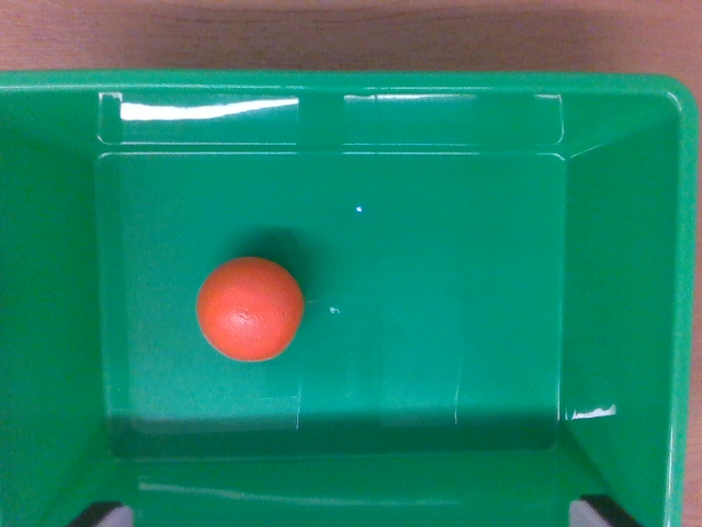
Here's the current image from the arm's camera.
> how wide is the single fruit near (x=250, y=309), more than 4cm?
yep
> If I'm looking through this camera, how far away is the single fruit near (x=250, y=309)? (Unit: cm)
It's roughly 43.7cm from the lens.
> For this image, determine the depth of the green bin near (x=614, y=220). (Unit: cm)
The camera is 44.1cm from the green bin near (x=614, y=220).
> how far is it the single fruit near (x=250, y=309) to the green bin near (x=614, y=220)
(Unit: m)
Roughly 0.245m.
